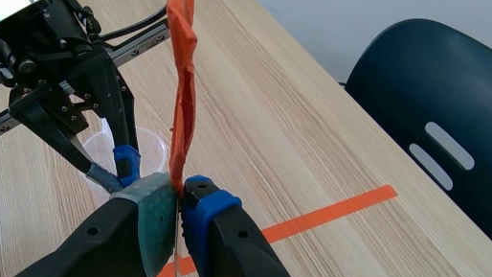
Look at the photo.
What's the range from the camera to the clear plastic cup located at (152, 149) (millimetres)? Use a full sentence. The camera sees the clear plastic cup located at (152, 149) at a depth of 421 millimeters.
